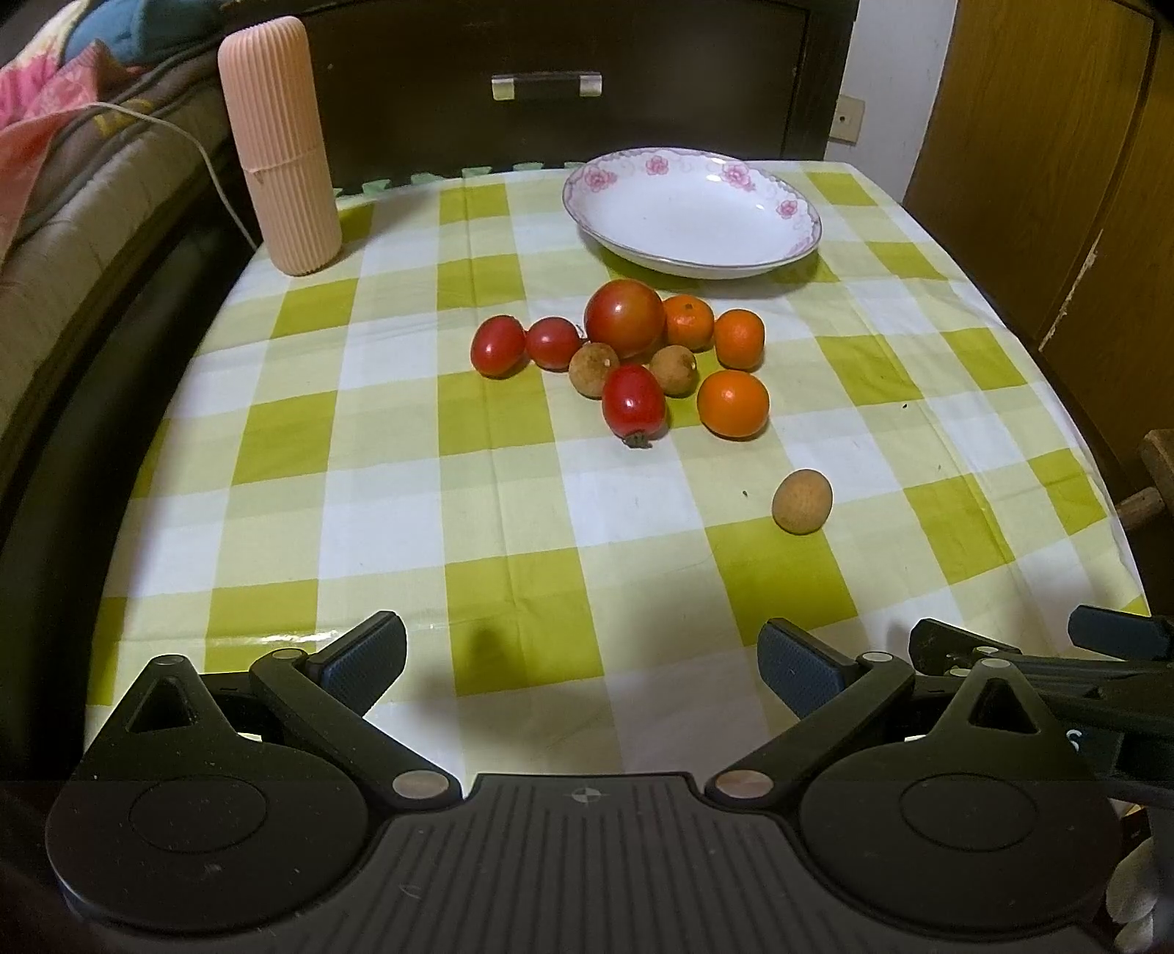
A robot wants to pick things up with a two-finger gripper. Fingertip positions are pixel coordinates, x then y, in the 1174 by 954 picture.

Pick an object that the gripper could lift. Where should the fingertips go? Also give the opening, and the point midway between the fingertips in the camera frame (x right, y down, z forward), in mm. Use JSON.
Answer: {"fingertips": [[754, 484], [838, 542]], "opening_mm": 48, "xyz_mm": [95, 8, 236]}

